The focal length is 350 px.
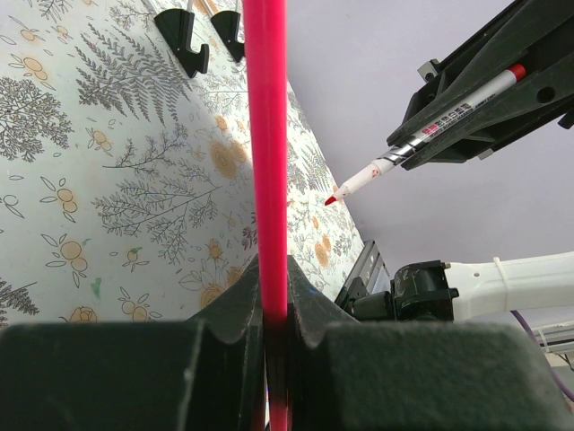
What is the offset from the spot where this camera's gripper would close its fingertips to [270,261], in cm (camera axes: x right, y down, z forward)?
(-0.1, -0.9, -7.2)

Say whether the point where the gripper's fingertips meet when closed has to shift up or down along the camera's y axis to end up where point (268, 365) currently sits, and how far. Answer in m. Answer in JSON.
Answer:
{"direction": "down", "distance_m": 0.022}

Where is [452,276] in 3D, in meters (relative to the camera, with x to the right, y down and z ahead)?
(0.224, 0.074, 0.454)

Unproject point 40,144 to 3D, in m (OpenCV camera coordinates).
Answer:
(-0.152, -0.048, 0.221)

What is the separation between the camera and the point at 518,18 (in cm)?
18.6

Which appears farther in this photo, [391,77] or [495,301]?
[391,77]

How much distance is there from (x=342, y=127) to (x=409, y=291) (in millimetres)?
412

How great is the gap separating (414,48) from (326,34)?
6.99 inches

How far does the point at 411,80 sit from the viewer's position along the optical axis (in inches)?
26.84

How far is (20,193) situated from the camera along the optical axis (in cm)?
20.0

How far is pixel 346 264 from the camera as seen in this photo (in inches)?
23.97

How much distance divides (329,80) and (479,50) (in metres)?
0.579

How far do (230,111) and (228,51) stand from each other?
0.128m

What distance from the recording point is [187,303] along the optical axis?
275mm

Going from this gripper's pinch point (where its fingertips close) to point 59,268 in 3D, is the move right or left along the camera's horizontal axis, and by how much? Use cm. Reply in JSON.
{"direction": "left", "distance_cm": 12.7}

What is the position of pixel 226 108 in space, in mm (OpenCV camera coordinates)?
(-68, -141, 448)

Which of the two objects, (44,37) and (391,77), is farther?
(391,77)

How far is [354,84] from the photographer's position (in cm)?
72.2

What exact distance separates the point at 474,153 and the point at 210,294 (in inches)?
9.00

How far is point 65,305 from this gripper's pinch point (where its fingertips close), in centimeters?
13.4

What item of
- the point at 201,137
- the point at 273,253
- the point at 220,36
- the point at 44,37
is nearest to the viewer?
the point at 273,253

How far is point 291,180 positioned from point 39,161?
366 mm

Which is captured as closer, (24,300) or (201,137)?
(24,300)

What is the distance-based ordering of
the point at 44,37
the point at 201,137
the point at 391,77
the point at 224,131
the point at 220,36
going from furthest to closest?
the point at 391,77 → the point at 220,36 → the point at 224,131 → the point at 201,137 → the point at 44,37

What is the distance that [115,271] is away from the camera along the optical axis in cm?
23.3

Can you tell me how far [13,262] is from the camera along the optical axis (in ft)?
0.605

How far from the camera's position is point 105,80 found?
28.9cm
